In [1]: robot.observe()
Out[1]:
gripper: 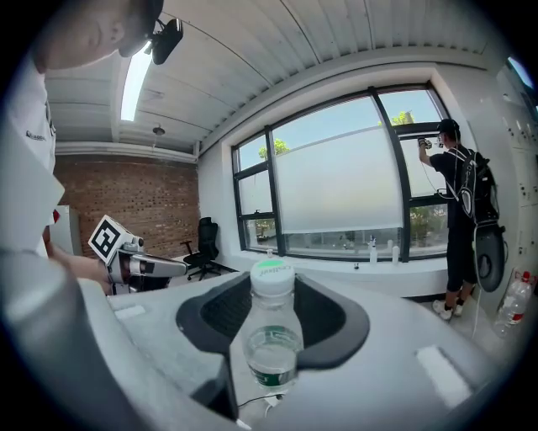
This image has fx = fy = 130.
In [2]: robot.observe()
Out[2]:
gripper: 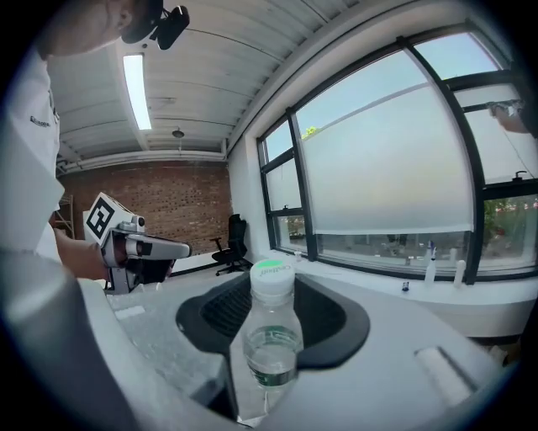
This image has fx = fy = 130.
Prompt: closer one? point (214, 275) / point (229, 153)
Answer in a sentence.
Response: Measured from the camera, the closer of point (214, 275) and point (229, 153) is point (214, 275).

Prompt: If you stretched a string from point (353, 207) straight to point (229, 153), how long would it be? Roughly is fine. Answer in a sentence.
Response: The segment joining point (353, 207) and point (229, 153) has a length of 9 ft.

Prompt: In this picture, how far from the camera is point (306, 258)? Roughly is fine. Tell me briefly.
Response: The depth at point (306, 258) is 5 ft.

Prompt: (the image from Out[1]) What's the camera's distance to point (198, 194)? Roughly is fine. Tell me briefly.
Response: The camera is separated from point (198, 194) by 9 ft.

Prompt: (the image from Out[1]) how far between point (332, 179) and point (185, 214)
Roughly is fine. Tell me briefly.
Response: distance from point (332, 179) to point (185, 214) is roughly 9 ft

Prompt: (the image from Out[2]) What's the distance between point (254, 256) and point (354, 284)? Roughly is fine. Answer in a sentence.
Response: Measured point to point, point (254, 256) and point (354, 284) are 6 ft apart.

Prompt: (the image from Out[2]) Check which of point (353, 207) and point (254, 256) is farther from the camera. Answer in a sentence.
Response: When point (353, 207) and point (254, 256) are compared by camera distance, the farther is point (254, 256).

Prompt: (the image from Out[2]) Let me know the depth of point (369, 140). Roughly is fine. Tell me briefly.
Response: The depth of point (369, 140) is 3 ft.

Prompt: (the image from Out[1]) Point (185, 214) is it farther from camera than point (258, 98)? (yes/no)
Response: yes

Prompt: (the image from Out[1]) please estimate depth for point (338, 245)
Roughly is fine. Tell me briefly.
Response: Looking through the camera, point (338, 245) is about 5 ft away.

